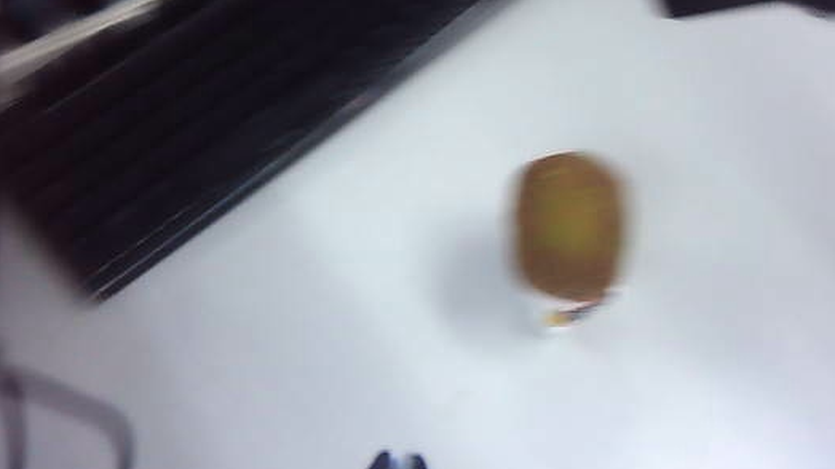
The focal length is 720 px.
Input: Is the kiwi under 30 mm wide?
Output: No
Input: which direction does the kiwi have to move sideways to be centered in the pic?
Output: Left
